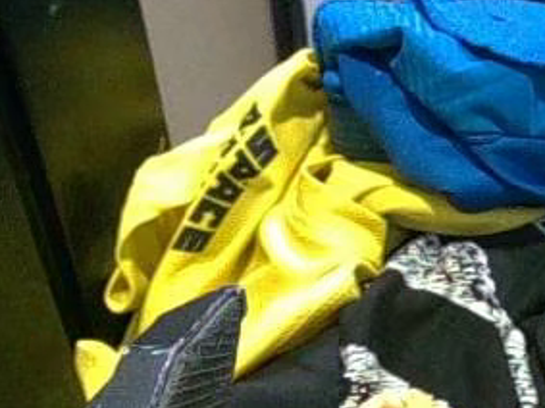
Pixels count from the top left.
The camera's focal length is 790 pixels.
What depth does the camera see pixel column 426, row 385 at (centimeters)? 28.6 centimeters
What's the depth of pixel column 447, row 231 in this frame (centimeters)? 31.9 centimeters
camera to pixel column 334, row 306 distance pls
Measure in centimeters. 29.5 centimeters
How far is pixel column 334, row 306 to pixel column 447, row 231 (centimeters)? 6.1 centimeters
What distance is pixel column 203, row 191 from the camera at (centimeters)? 34.8 centimeters
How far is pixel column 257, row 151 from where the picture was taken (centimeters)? 34.4 centimeters
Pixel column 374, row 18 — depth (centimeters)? 33.3 centimeters
